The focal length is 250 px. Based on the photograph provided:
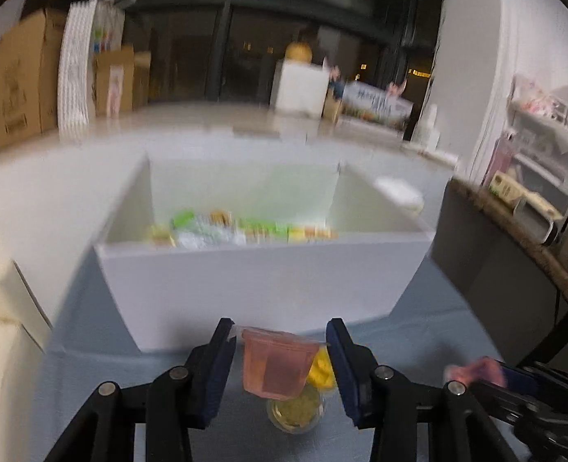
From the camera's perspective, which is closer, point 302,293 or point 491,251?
point 302,293

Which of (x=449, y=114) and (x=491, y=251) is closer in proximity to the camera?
(x=449, y=114)

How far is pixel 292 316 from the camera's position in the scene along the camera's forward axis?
0.214m

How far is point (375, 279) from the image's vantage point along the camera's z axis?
0.220 meters

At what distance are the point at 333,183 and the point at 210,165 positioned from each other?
190 mm

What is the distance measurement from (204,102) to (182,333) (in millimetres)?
877

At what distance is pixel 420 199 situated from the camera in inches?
16.33

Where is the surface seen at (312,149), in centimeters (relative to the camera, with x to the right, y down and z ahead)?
(5.7, -16.2, 47.9)

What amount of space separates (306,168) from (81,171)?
418 mm

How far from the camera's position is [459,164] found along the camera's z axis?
0.650 m

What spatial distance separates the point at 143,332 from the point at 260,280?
11.2cm

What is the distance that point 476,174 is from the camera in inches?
24.96

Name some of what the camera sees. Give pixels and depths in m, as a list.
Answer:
- paler yellow-green cup (296,412): 0.165 m
- white box (262,287): 0.180 m
- pink jelly cup (277,363): 0.103 m
- blue cloth (246,459): 0.128 m

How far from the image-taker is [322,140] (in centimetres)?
47.5

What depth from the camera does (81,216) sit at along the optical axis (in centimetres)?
40.1

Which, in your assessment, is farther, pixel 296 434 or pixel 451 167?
pixel 451 167

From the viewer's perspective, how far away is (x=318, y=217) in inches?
16.54

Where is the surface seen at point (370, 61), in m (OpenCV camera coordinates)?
(0.382, -0.770, 0.898)
